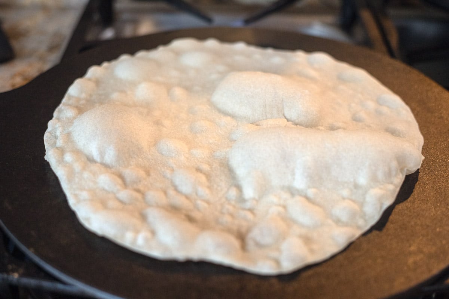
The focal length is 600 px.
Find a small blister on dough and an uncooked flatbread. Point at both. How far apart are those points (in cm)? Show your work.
Small blister on dough: pixel (112, 135), depth ≈ 32.4 cm
Uncooked flatbread: pixel (232, 154), depth ≈ 32.2 cm
Difference across the image ≈ 6.6 cm
Depth difference = 32.4 - 32.2 = 0.2 cm
Distance = √(difference across the image² + depth difference²) = √(6.6² + 0.2²) = 6.6 cm
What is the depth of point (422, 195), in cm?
32.0
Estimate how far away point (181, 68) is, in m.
0.40
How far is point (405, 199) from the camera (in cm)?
31.8
